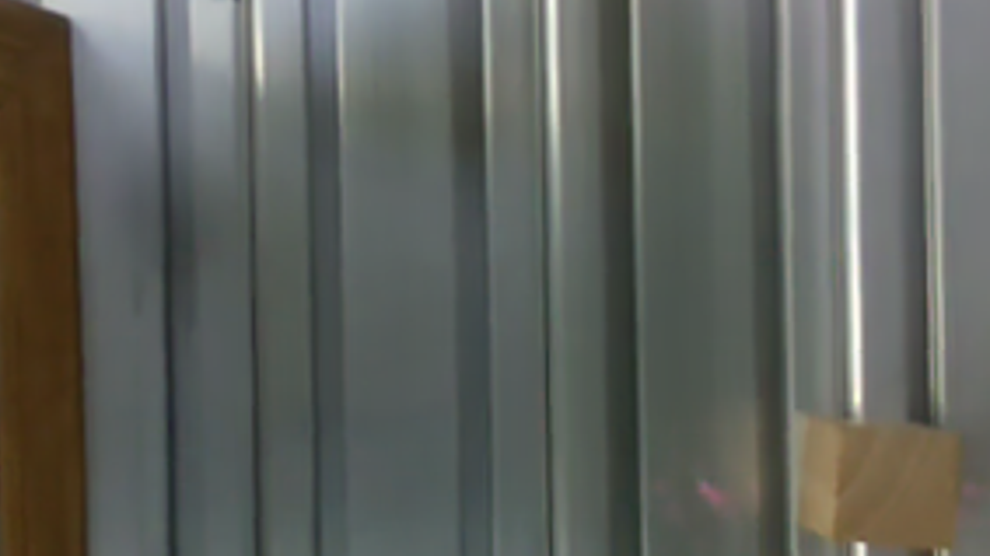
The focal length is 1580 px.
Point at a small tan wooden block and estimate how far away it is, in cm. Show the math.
Location: (879, 470)
Endpoints: (873, 542), (882, 423)
Size in pixels = √((882 - 873)² + (542 - 423)²) = 119 px
True size ≈ 3.0 cm
Distance = focal length · true size / size in pixels = 1580 · 3.0 / 119 = 39.8 cm
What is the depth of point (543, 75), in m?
0.430
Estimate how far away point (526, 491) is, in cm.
42.9
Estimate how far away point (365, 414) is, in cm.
43.0
